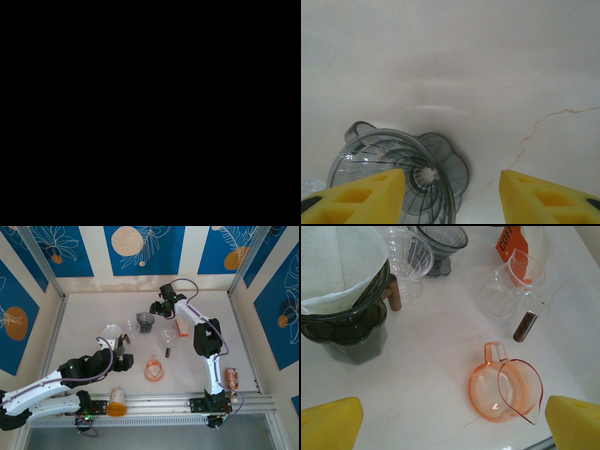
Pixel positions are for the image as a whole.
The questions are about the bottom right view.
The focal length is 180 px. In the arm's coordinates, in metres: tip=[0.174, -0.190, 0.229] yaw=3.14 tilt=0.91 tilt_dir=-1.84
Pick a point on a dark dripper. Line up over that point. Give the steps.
Dark dripper: at (345, 326)
Going straight down, the gripper lands at: (409, 415)
Gap right in the picture ≈ -0.089 m
Gap up in the picture ≈ 0.089 m
Picture right, in the arm's axes = (cos(yaw), sin(yaw)) = (cos(3.14), sin(3.14)) = (-1.000, 0.002)
Picture up, in the arm's axes = (-sin(yaw), cos(yaw)) = (-0.002, -1.000)
Move = gap right × picture right + gap up × picture up = -0.089 × (-1.000, 0.002) + 0.089 × (-0.002, -1.000) = (0.089, -0.089) m
New position = tip + move = (0.174, -0.190) + (0.089, -0.089) = (0.263, -0.279) m
Length of the move = √(0.089² + (-0.089)²) = 0.126 m
Lined up before the move (within 0.02 m)? 0.126 ≥ 0.02, so no
